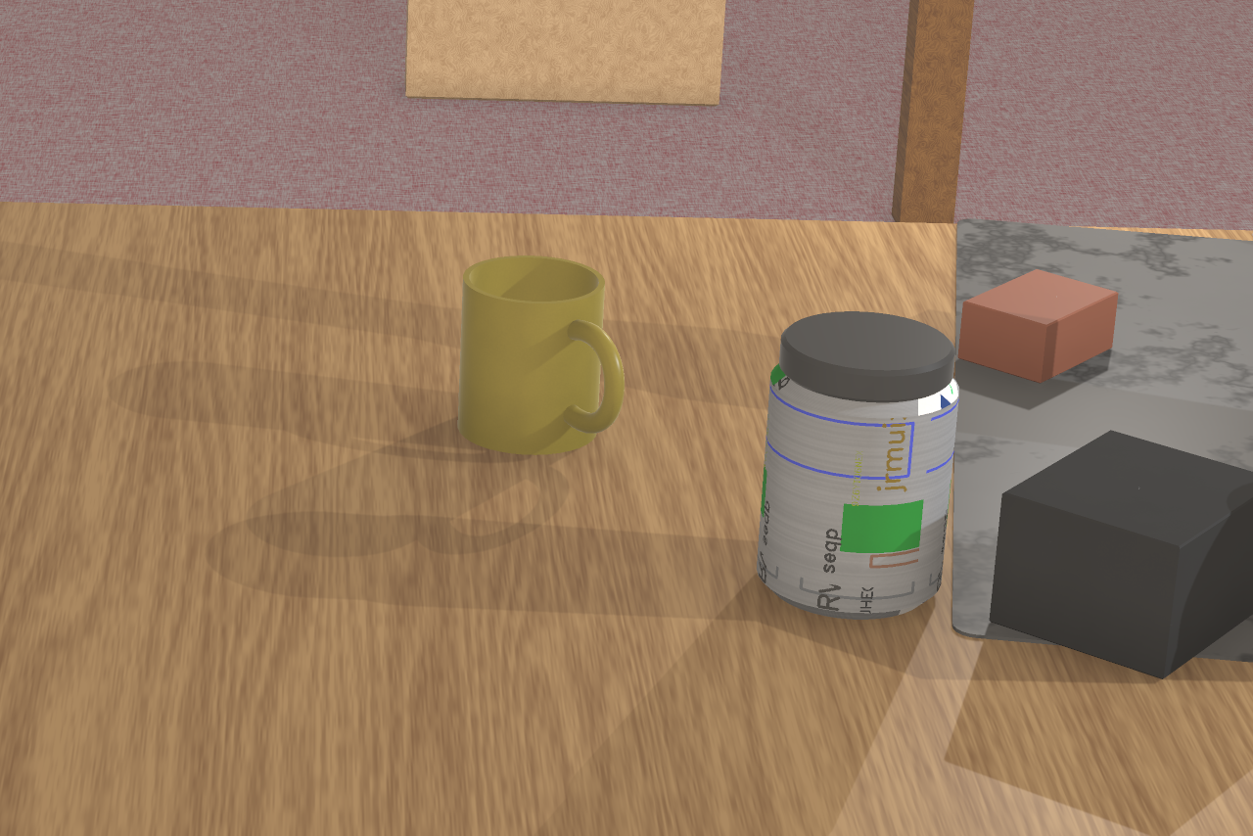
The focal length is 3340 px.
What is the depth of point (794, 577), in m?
1.469
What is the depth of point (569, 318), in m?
1.607
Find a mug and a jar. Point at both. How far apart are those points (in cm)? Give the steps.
Mug: pixel (535, 356), depth ≈ 160.9 cm
Jar: pixel (858, 465), depth ≈ 143.9 cm
Difference across the image ≈ 15.2 cm
Depth difference = 160.9 − 143.9 = 17.0 cm
Total distance = √(difference across the image² + depth difference²) = √(15.2² + 17.0²) = 22.8 cm
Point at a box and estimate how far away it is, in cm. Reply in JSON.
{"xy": [1127, 553], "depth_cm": 142.1}
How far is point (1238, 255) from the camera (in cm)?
196.0
